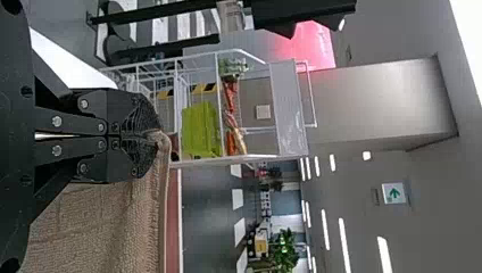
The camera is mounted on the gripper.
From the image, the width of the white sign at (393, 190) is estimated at 0.22m.
